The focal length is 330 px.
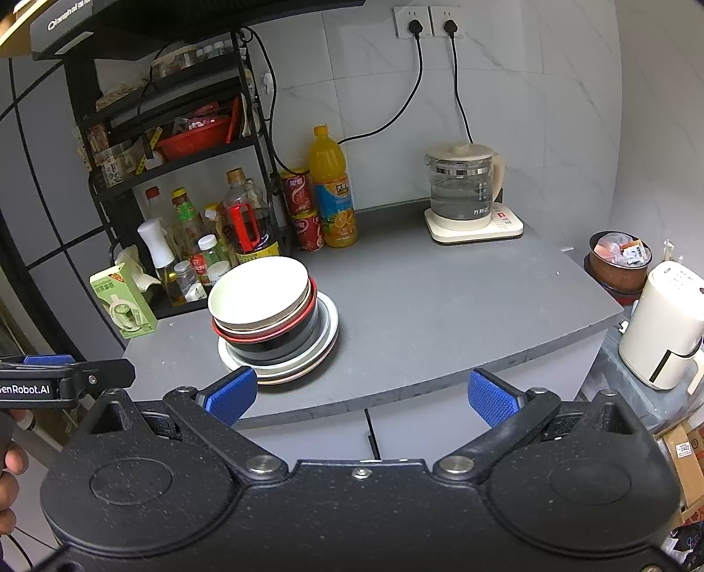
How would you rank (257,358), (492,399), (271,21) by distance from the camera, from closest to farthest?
(492,399), (257,358), (271,21)

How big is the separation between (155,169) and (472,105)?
28.37 inches

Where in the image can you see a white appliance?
(665,326)

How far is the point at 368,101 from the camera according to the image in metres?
0.641

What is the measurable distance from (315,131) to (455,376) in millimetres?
534

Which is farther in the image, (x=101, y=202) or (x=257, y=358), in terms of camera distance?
(x=101, y=202)

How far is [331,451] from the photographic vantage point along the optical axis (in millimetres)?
531

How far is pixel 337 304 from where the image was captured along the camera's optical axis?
0.593m

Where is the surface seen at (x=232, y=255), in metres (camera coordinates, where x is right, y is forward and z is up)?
(-0.268, 0.649, 0.072)

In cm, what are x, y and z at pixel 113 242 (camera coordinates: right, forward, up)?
(-57.9, 59.9, 11.3)

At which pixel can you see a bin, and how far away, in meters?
(618, 260), 0.733 meters

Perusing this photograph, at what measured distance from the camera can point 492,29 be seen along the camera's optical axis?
21.48 inches

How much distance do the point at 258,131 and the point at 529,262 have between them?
0.610 metres

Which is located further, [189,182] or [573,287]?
[189,182]

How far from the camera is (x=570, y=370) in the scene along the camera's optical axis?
516 millimetres

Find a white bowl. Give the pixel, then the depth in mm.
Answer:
(258, 291), 445 mm

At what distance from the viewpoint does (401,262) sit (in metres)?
0.671

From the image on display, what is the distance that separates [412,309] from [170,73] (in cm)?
63.2

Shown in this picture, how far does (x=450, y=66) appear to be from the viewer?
23.84 inches

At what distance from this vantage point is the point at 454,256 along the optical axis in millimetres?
661
